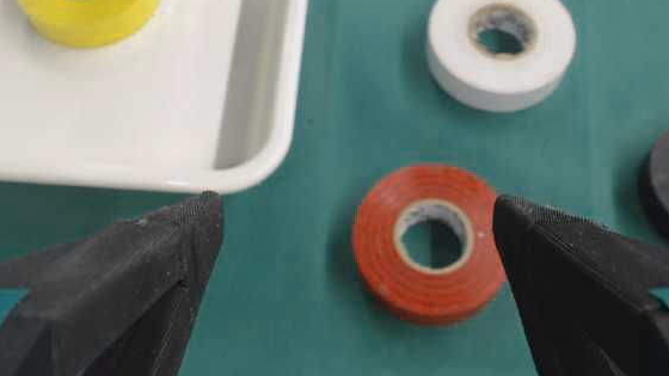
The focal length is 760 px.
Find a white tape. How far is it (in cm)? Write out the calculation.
Location: (490, 78)
Edge pixels: (428, 34), (574, 52)
Size in pixels = sqrt((574 - 428)^2 + (52 - 34)^2) = 147 px
Actual size: about 7.6 cm
Distance = focal length * actual size / size in pixels = 760 * 7.6 / 147 = 39.3 cm
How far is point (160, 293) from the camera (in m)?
0.127
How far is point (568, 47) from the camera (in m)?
0.395
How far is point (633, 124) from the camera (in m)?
0.398
